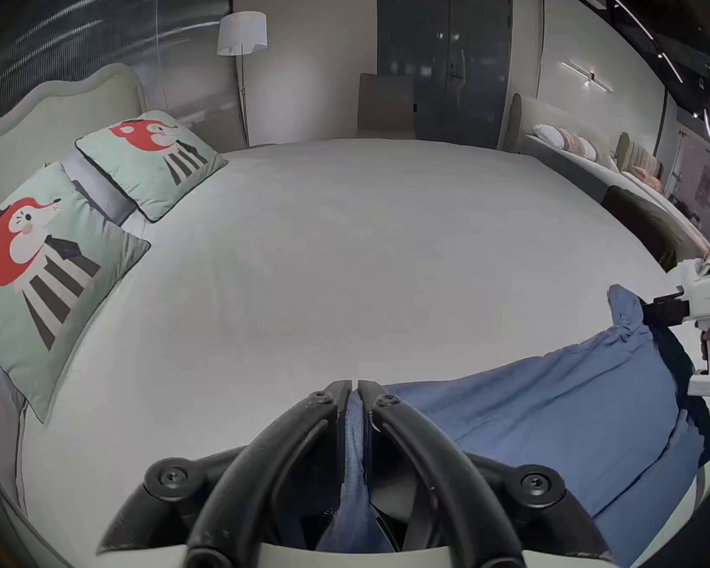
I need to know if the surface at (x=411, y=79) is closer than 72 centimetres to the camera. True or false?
false
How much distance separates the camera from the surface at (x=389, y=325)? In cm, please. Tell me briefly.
From where the picture was taken, the surface at (x=389, y=325) is about 26.4 centimetres away.
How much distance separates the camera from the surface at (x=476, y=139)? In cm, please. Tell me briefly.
The distance between the lens and the surface at (x=476, y=139) is 224.1 centimetres.
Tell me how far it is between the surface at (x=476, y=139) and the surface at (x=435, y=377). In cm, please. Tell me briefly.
The surface at (x=476, y=139) and the surface at (x=435, y=377) are 296.5 centimetres apart.
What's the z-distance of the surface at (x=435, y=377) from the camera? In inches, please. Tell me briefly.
The surface at (x=435, y=377) appears at a camera distance of 8.6 inches.
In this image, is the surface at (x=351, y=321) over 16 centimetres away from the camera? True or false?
true
